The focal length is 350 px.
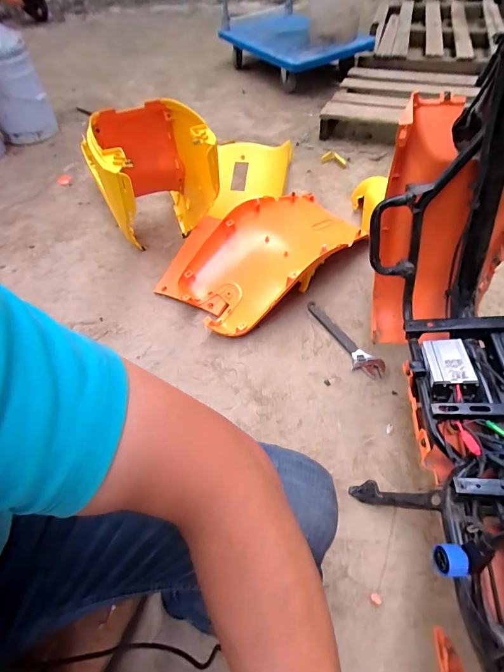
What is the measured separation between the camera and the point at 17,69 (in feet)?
5.452

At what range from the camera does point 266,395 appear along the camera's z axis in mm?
861

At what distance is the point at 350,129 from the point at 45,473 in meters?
1.820

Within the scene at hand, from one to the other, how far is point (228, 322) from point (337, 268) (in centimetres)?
39.3

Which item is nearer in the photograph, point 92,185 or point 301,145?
point 92,185

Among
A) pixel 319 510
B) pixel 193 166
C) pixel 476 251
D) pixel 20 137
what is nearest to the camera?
pixel 319 510

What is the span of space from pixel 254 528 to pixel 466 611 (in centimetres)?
38.4

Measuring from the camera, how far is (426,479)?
728mm

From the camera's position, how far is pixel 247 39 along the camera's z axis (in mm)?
2139

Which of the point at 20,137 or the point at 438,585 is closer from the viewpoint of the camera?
the point at 438,585

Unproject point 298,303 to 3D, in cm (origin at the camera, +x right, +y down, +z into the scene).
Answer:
(13.6, -9.7, 104.8)

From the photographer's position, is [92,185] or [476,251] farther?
[92,185]

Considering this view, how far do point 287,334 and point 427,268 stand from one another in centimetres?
37.8

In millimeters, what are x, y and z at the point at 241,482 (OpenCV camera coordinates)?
(-6, 89, 216)

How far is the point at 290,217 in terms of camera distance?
3.672ft

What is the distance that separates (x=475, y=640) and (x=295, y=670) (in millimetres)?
297

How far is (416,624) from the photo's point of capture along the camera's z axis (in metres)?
0.591

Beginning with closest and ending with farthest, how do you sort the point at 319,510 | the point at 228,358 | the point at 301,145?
1. the point at 319,510
2. the point at 228,358
3. the point at 301,145

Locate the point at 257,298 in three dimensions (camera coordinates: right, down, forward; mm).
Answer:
(15, -108, 1011)

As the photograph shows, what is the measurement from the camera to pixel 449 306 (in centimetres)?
70.4

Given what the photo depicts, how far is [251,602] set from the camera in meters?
0.195

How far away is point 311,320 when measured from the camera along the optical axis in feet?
3.294

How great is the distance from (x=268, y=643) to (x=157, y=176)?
3.986 ft
